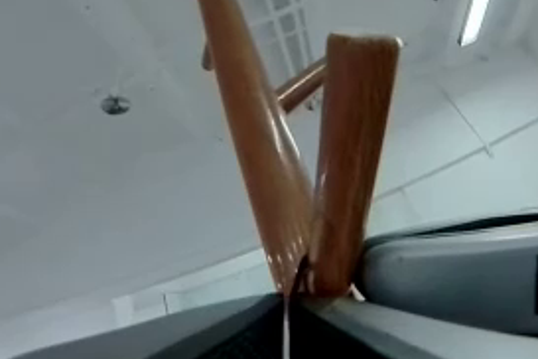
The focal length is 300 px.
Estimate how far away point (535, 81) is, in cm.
306.8
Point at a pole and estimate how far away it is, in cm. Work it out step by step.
Position in the image: (349, 166)
Endpoints: (317, 164), (376, 170)
Size in the image = √((376 - 317)² + (170 - 164)²) = 59 px
True size ≈ 2.1 cm
Distance from the camera = focal length · true size / size in the image = 300 · 2.1 / 59 = 10.7 cm
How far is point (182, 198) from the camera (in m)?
3.200
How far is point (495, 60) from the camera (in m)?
3.283
